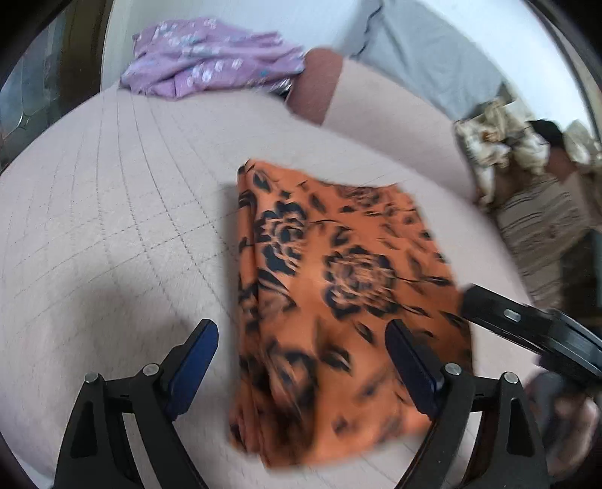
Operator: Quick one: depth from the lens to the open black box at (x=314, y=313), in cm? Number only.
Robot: No open black box in this image.
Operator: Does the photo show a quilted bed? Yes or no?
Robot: Yes.
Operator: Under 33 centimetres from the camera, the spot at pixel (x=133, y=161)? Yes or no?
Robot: Yes.
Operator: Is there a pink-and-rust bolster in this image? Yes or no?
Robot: Yes.
